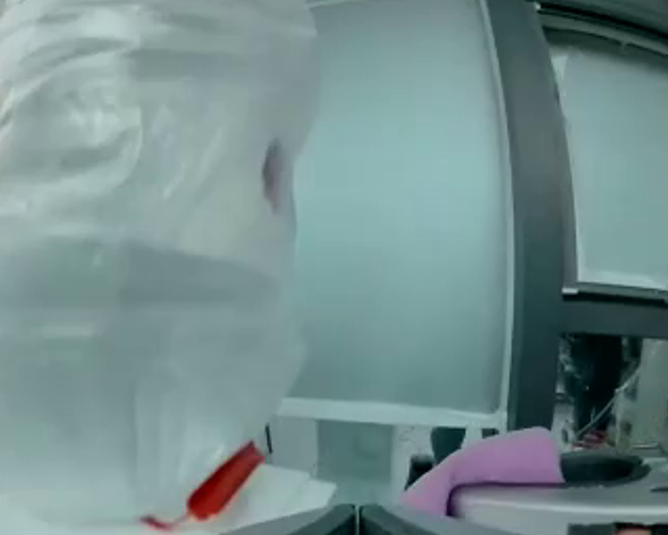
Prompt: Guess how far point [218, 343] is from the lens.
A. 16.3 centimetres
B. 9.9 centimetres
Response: A

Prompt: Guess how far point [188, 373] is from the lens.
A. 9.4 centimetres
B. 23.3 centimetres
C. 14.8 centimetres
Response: C

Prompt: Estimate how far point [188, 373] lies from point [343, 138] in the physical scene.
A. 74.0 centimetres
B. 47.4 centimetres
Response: A

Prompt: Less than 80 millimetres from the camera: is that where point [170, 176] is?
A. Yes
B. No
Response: B

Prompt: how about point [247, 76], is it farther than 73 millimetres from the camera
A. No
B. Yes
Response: B

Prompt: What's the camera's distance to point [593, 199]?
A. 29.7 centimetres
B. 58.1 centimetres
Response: B

